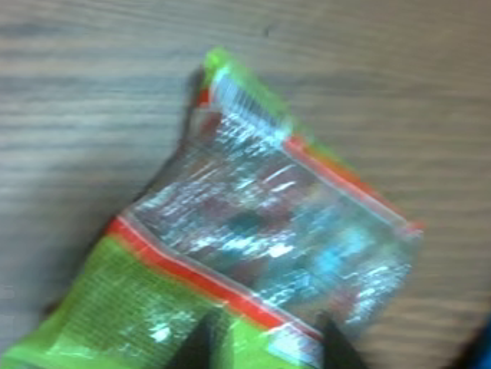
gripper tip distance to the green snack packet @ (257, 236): 0.10 m
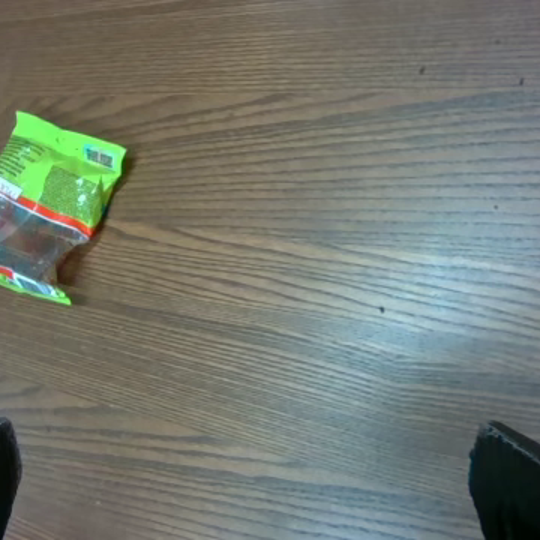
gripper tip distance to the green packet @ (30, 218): 0.41 m
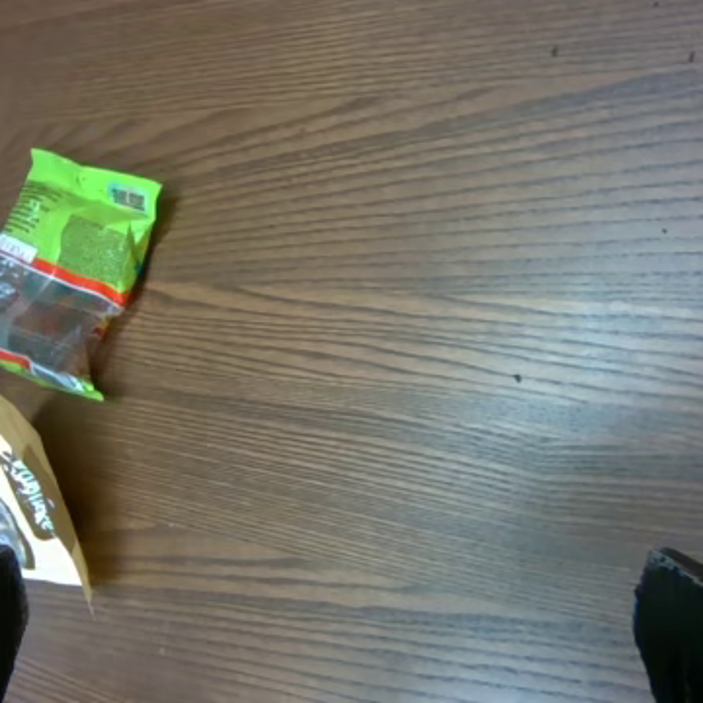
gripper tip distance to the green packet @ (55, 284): 0.40 m
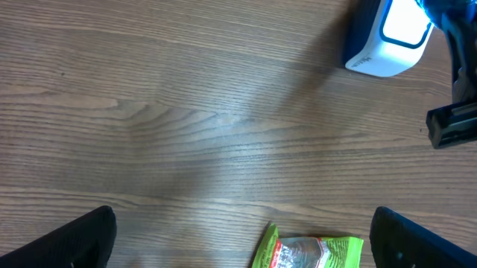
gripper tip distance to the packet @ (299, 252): 0.32 m
